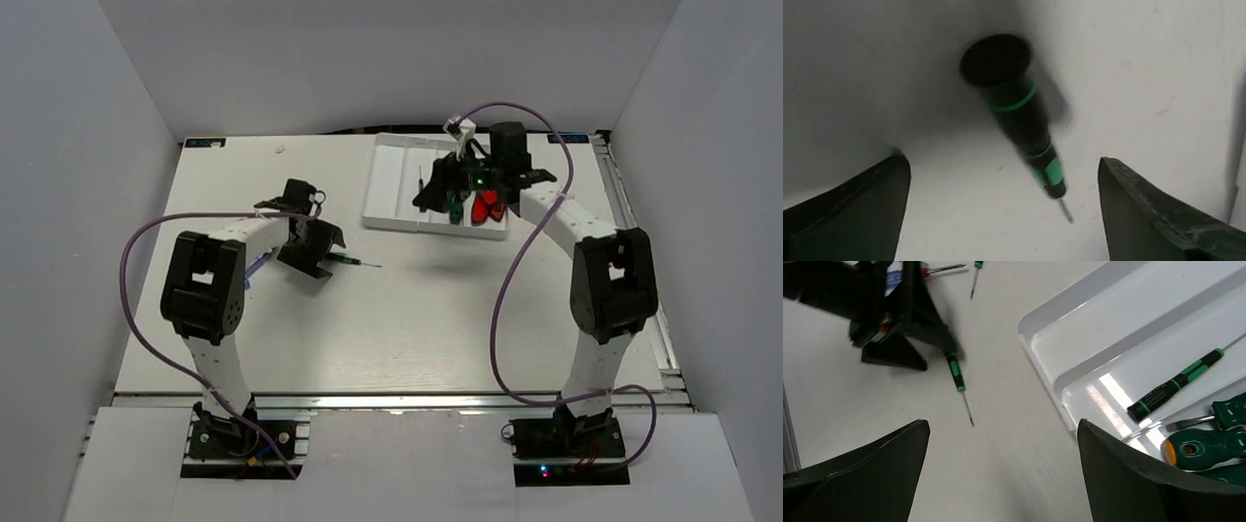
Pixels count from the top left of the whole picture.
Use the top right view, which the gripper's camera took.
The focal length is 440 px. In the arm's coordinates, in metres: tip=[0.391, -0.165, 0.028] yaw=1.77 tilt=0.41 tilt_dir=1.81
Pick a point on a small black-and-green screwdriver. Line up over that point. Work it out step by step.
Small black-and-green screwdriver: pixel (1016, 117)
Going straight down, the gripper lands at: (988, 138)
Error right in the image ~ 0.004 m
Error up in the image ~ 0.030 m
Image right, in the arm's axes = (cos(yaw), sin(yaw)) = (cos(1.77), sin(1.77)) = (-0.198, 0.980)
Image up, in the arm's axes = (-sin(yaw), cos(yaw)) = (-0.980, -0.198)
Move = error right * image right + error up * image up = 0.004 * (-0.198, 0.980) + 0.030 * (-0.980, -0.198) = (-0.030, -0.002) m
New position = tip + move = (0.391, -0.165) + (-0.030, -0.002) = (0.361, -0.167) m
Length of the move = sqrt((-0.030)**2 + (-0.002)**2) = 0.030 m
Lined up before the move (within 0.02 m)? 0.030 >= 0.02, so no
